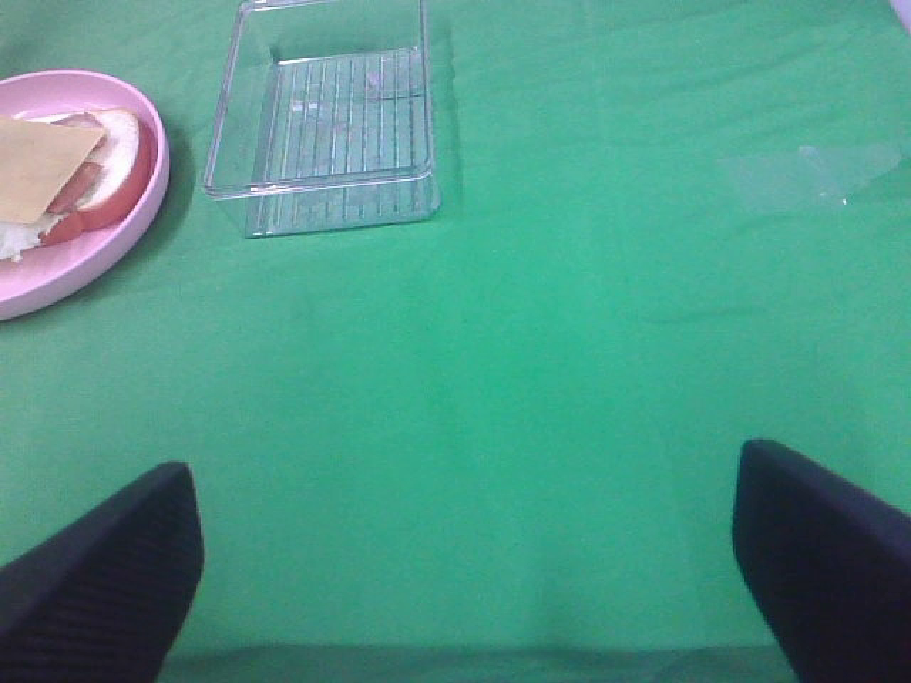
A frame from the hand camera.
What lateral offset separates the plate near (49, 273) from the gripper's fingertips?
Roughly 235 mm left.
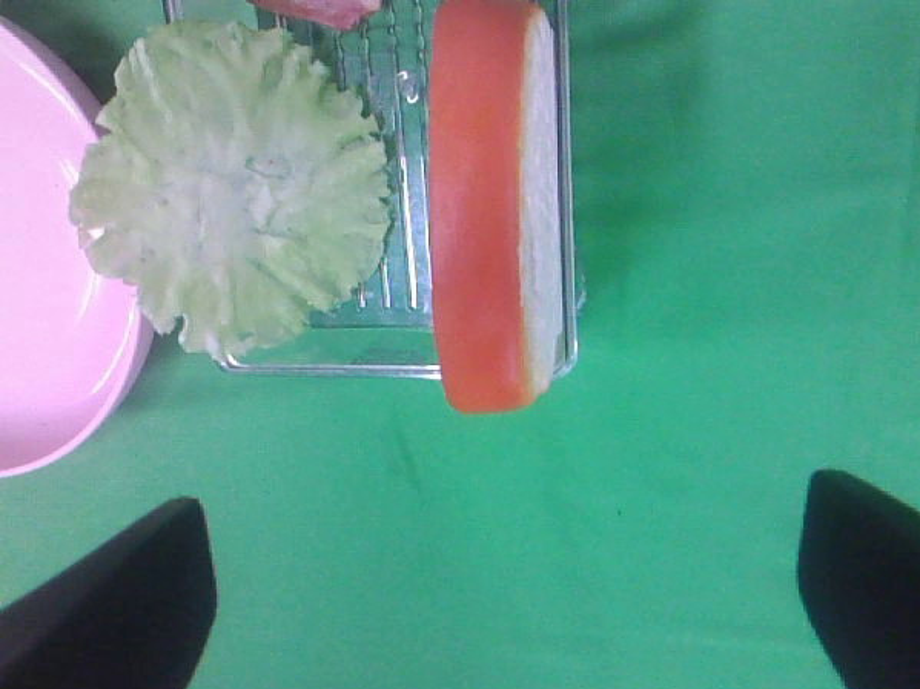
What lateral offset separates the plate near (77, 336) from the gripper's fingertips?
Roughly 181 mm left.
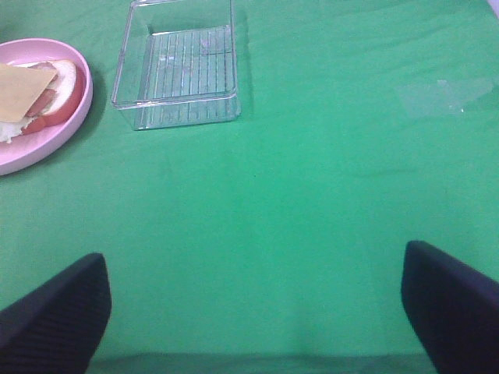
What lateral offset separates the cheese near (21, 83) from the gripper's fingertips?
Roughly 253 mm left.
